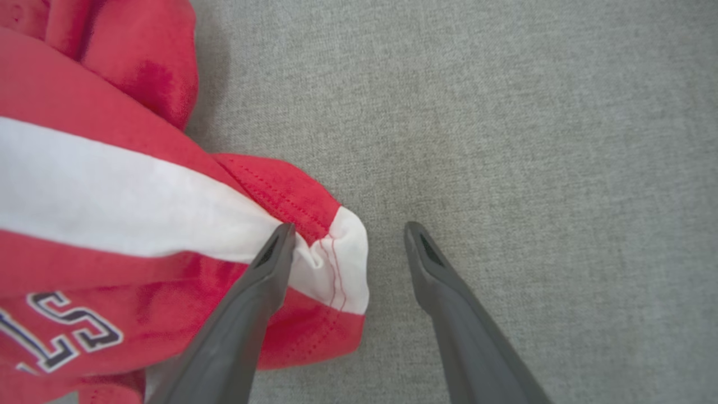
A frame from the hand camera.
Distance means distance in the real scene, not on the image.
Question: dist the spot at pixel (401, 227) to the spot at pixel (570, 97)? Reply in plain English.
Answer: Around 8.1 centimeters.

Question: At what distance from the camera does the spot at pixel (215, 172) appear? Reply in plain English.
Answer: The spot at pixel (215, 172) sits about 9.6 centimeters away.

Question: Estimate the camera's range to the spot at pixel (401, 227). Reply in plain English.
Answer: Roughly 10.1 centimeters from the viewpoint.

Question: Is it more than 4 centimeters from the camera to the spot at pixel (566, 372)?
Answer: yes

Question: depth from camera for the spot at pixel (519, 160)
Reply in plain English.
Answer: Estimated at 9.9 centimeters.

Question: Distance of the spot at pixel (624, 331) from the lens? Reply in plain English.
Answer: I'd say 8.5 centimeters.

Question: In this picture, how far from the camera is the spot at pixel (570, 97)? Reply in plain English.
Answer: Roughly 10.0 centimeters.

